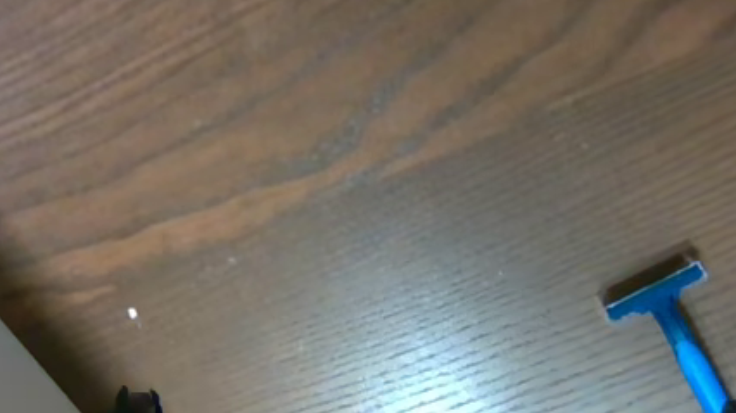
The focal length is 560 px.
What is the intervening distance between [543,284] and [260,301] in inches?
5.08

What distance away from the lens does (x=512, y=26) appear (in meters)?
0.219

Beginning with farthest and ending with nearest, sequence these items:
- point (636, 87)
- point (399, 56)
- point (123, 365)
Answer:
point (123, 365), point (399, 56), point (636, 87)

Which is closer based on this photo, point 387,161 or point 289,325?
point 387,161

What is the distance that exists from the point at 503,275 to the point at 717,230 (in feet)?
0.290

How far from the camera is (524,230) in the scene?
9.04 inches

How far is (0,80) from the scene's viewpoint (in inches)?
10.96

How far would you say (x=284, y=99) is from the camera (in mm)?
247

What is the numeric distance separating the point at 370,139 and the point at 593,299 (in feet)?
0.382

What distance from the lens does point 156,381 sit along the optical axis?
28.6 centimetres

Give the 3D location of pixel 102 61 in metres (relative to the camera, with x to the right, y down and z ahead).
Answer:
(-0.115, -0.063, 0.264)

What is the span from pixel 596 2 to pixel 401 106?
86mm

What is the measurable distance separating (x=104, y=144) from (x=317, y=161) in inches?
3.96

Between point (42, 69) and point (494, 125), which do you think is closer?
point (494, 125)

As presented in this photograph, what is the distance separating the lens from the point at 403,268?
245mm

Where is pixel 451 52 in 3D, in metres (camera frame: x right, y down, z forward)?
(0.034, -0.062, 0.226)

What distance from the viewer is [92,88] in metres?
0.268

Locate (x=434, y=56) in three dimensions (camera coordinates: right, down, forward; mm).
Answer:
(27, -60, 228)

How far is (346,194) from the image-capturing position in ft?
0.809

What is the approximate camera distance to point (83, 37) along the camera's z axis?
0.869 ft

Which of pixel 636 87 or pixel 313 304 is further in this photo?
pixel 313 304

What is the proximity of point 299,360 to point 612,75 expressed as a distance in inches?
7.28

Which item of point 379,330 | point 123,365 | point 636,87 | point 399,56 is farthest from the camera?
point 123,365
